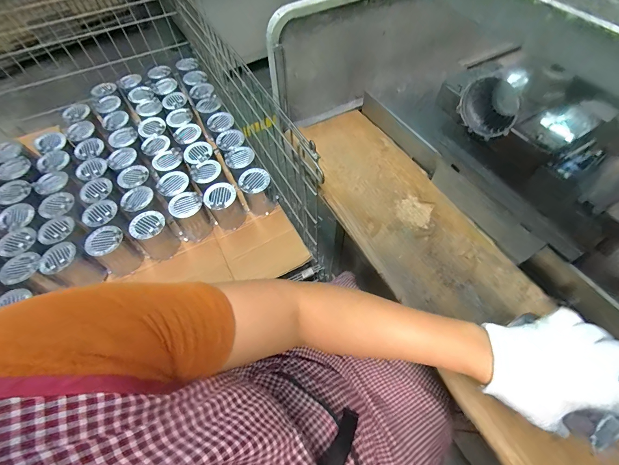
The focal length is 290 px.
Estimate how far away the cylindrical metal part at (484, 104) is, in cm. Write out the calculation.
Edge pixels: (487, 76), (487, 140)
Actual size ~ 10.4 cm
Size in the image = 140 - 76 = 64 px
Distance = focal length * actual size / size in the image = 290 * 10.4 / 64 = 47.1 cm
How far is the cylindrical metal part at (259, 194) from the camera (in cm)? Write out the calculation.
Edge pixels: (248, 169), (269, 213)
Actual size ~ 14.5 cm
Size in the image = sqrt((269 - 248)**2 + (213 - 169)**2) = 49 px
Distance = focal length * actual size / size in the image = 290 * 14.5 / 49 = 85.8 cm
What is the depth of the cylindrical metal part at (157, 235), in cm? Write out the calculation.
Edge pixels: (137, 215), (173, 255)
Actual size ~ 14.7 cm
Size in the image = sqrt((173 - 137)**2 + (255 - 215)**2) = 54 px
Distance = focal length * actual size / size in the image = 290 * 14.7 / 54 = 78.9 cm
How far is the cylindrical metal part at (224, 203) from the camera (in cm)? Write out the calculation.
Edge pixels: (211, 184), (240, 226)
Actual size ~ 14.6 cm
Size in the image = sqrt((240 - 211)**2 + (226 - 184)**2) = 51 px
Distance = focal length * actual size / size in the image = 290 * 14.6 / 51 = 83.0 cm
